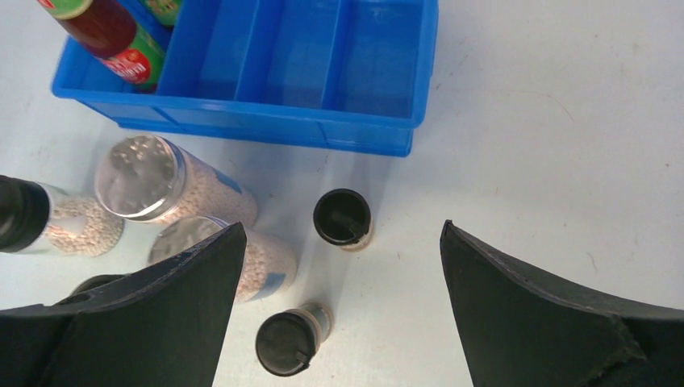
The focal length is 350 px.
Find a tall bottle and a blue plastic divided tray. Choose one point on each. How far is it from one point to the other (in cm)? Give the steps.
Tall bottle: at (96, 20), depth ~ 29.1 cm
Blue plastic divided tray: at (290, 72), depth ~ 39.2 cm
Difference in the image plane ~ 14.9 cm
Depth difference = 39.2 - 29.1 = 10.1 cm
Distance = sqrt(difference in the image plane**2 + depth difference**2) = sqrt(14.9**2 + 10.1**2) = 18.0 cm
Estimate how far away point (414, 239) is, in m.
0.339
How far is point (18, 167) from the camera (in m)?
0.407
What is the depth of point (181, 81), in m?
0.369
